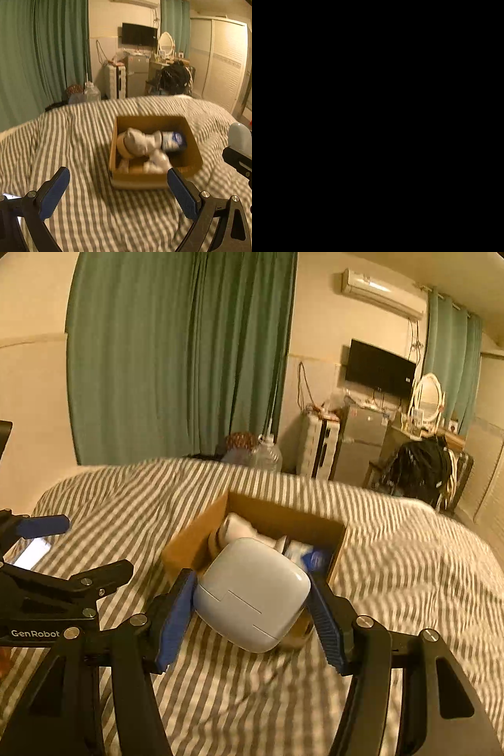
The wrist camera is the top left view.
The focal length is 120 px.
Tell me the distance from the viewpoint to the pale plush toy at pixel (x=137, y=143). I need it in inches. Approx. 12.1 in.
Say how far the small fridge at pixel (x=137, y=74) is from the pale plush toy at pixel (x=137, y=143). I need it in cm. Approx. 187.7 cm.
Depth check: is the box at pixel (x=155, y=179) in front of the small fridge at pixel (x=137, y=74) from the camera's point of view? Yes.
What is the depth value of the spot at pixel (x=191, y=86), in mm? Approx. 1540 mm.
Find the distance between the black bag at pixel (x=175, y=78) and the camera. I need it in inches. Approx. 52.5 in.
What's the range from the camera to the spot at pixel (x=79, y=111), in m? Approx. 0.503 m.
